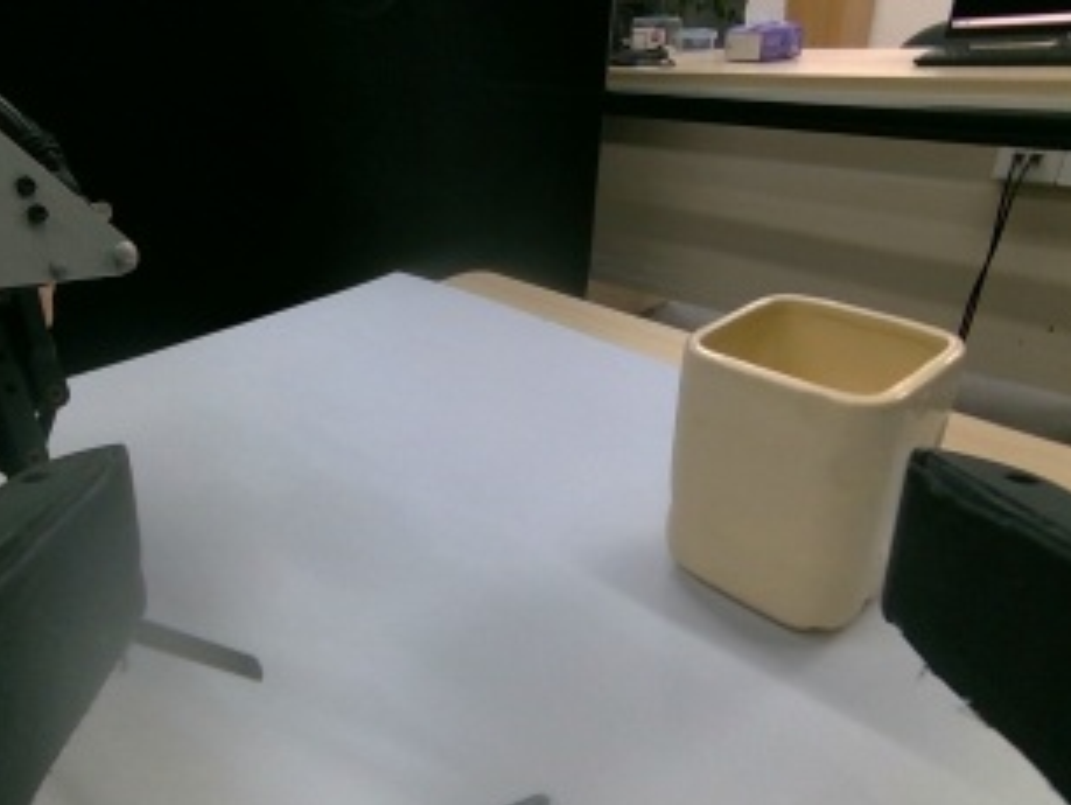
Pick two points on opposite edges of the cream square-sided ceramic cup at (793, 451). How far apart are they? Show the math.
Actual span ~ 12.9 cm
Edges: (744, 599), (841, 307)
Apparent span = sqrt((841 - 744)**2 + (599 - 307)**2) = 308 px
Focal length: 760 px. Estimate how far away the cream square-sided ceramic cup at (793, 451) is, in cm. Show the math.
Depth = focal length * actual span / apparent span = 760 * 12.9 / 308 = 31.8 cm
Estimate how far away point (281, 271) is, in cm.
98.5
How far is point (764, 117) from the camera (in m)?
1.07
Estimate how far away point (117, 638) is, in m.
0.08
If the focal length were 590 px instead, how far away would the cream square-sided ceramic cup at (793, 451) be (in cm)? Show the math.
Depth = focal length * actual span / apparent span = 590 * 12.9 / 308 = 24.7 cm
